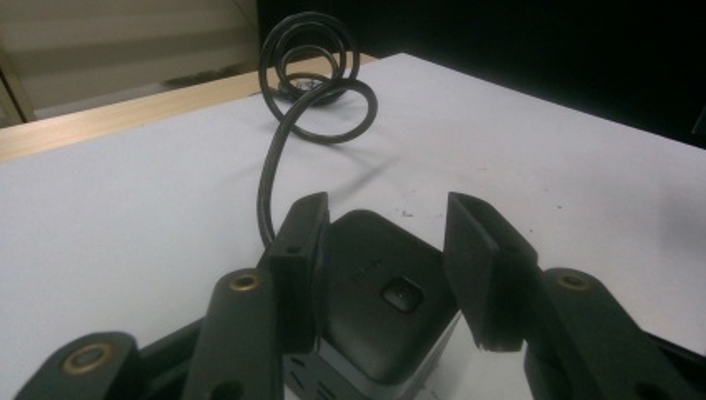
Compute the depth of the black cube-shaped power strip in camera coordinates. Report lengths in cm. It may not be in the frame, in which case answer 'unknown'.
12.2

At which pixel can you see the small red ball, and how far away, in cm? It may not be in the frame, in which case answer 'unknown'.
unknown

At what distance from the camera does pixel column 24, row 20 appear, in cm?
104.1

